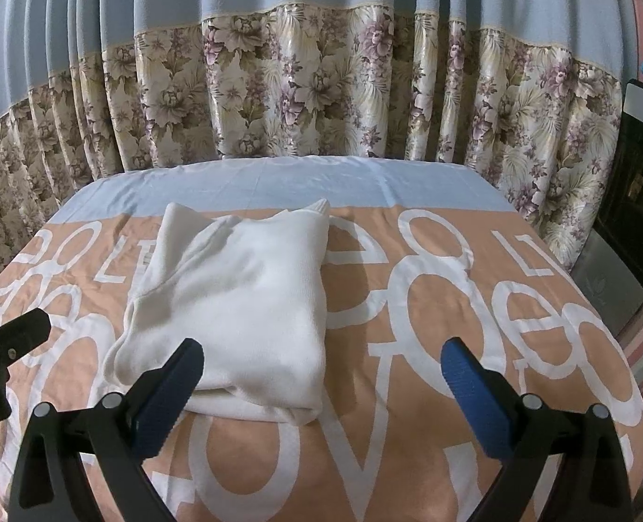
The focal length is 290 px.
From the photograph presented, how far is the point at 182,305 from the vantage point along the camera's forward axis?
0.789 ft

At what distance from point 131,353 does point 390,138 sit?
80.3 cm

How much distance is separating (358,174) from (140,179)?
1.659ft

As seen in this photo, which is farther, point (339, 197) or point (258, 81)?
point (258, 81)

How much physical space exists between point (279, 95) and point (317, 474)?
80.2 cm

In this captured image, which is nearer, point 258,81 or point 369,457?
point 369,457

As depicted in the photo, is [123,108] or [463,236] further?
[123,108]

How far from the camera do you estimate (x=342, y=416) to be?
0.204 meters

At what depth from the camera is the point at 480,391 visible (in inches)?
2.92

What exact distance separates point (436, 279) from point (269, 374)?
0.226m

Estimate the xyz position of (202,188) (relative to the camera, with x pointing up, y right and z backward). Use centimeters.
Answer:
(14.1, -23.2, -52.1)

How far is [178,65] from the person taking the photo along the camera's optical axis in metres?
0.641

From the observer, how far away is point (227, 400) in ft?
0.660

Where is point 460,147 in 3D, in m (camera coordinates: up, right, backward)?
(0.335, 0.412, -0.742)

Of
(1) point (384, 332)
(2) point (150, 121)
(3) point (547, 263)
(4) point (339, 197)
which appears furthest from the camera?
(2) point (150, 121)

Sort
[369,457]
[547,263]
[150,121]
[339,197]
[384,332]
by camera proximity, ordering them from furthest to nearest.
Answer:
[150,121], [339,197], [547,263], [384,332], [369,457]

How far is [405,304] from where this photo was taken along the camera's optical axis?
29.9 centimetres

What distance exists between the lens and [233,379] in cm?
18.7

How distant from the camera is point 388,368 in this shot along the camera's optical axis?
239mm

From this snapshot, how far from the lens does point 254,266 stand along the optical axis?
0.271m

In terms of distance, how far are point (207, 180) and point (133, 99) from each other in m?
0.526

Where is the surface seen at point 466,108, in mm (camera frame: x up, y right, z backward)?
(434, 416, -668)

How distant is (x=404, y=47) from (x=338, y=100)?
25.9 centimetres
